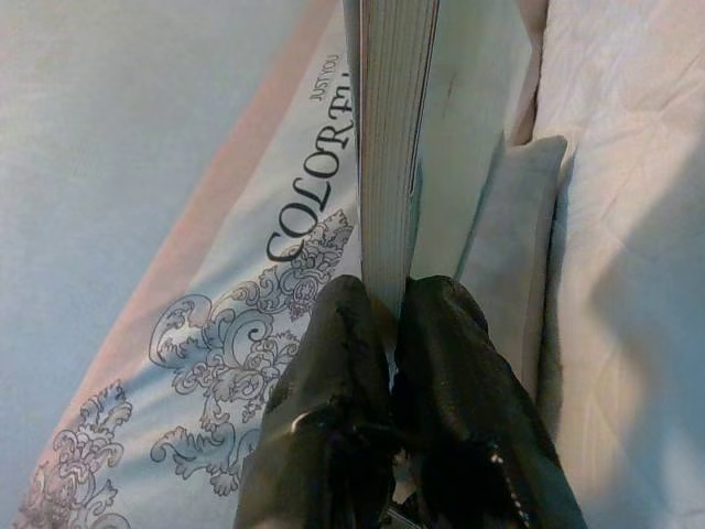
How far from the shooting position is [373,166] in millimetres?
73

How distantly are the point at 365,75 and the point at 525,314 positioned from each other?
0.333 meters

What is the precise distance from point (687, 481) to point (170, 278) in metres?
0.606

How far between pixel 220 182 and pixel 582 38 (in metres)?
0.518

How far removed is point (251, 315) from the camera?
0.553 m

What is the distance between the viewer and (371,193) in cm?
7.5

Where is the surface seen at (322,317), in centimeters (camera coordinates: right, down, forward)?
(-0.5, 1.0, 7.4)

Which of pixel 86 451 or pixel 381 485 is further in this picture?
pixel 86 451

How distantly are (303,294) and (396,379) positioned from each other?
0.491 metres

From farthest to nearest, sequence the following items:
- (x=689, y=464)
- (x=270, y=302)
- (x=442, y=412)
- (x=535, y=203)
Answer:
(x=270, y=302) > (x=535, y=203) > (x=689, y=464) > (x=442, y=412)

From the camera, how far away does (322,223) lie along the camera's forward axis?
23.48 inches

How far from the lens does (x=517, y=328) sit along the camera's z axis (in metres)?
0.351

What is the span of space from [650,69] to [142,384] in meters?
0.578

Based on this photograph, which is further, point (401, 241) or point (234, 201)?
point (234, 201)

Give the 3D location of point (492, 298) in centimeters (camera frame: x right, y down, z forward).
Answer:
(11.3, 3.1, 35.1)

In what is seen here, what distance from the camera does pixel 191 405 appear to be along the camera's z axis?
501 mm

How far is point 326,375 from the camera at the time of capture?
0.064 m

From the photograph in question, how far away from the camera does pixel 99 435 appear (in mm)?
514

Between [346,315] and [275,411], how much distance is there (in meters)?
0.019

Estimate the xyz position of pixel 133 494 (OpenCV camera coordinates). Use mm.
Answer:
(-233, 251, 468)

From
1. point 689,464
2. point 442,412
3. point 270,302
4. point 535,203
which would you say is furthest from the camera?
point 270,302

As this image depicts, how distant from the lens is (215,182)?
699mm

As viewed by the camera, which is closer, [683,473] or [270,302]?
[683,473]
